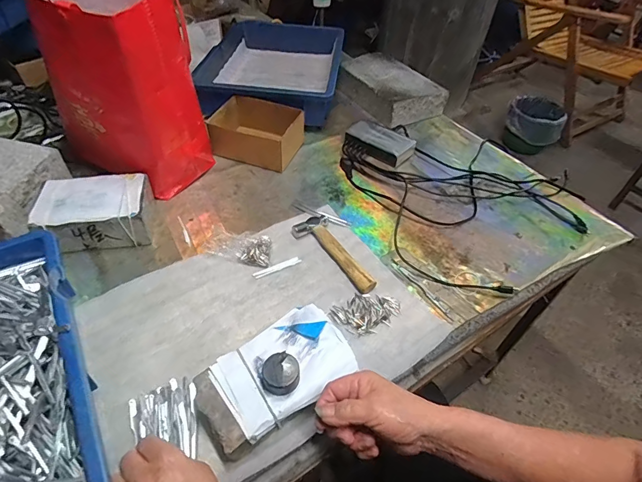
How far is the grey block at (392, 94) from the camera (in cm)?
89.8
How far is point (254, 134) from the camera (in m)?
0.709
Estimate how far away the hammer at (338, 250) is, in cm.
58.0
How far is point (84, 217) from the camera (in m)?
0.553
